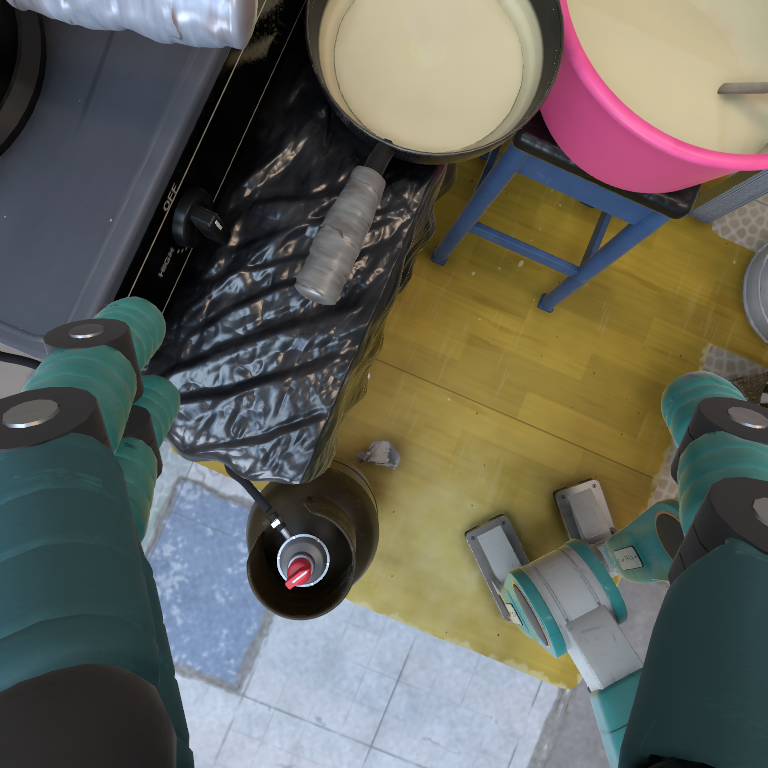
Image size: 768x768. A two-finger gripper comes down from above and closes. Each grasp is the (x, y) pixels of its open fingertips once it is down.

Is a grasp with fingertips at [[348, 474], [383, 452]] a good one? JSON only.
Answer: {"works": false, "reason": "finger_hits_object"}

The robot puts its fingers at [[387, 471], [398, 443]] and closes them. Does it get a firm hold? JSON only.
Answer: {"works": true}

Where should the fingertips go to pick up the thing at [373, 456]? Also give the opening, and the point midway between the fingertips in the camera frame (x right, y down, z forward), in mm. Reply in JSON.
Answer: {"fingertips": [[375, 469], [384, 435]], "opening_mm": 73, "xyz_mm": [-9, 141, 969]}

